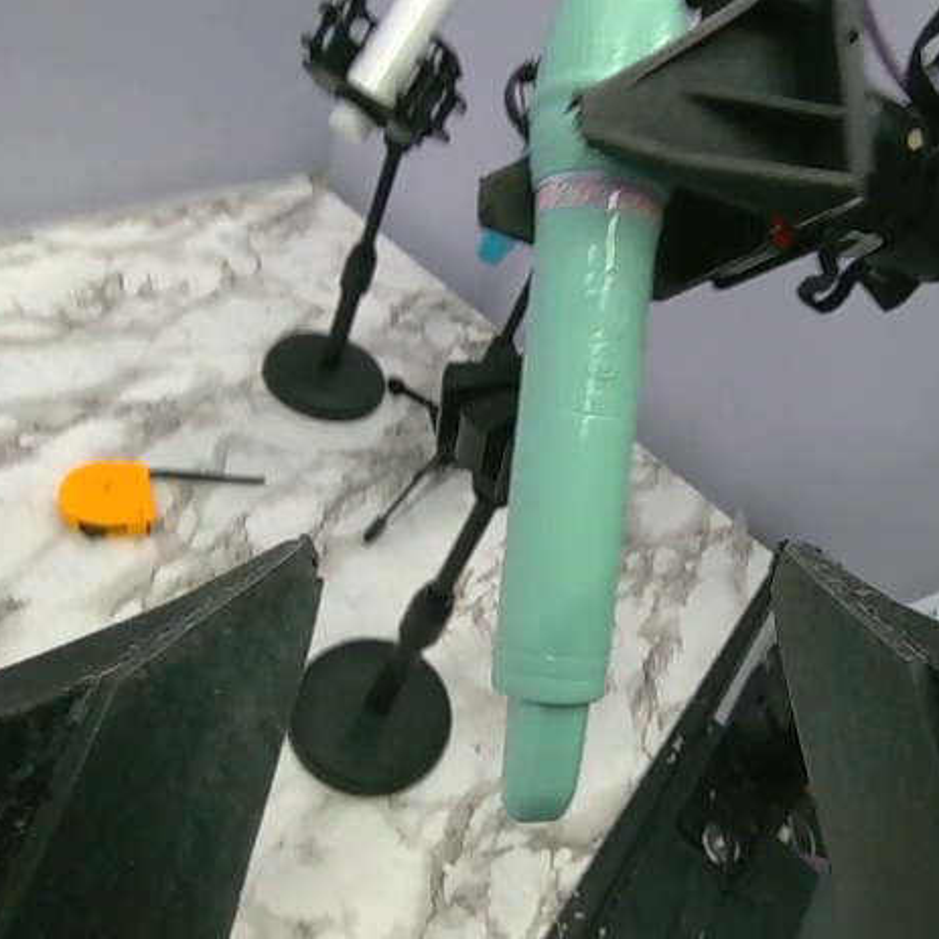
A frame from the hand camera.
From the camera's spot, on which side of the mic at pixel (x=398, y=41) should I tell someone to look for the teal microphone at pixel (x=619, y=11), right or left?
right
Wedging a spacer between the teal microphone and the mic, should it be placed just right or left of the teal microphone in the image?
left
If a second camera were placed far out along the first camera's view direction, facing back at it, which object would it see as closer, the teal microphone or the mic?
the mic
Which wording, closer to or farther from, turns 'the mic is ___ the lens than the teal microphone' into a correct statement?
farther from
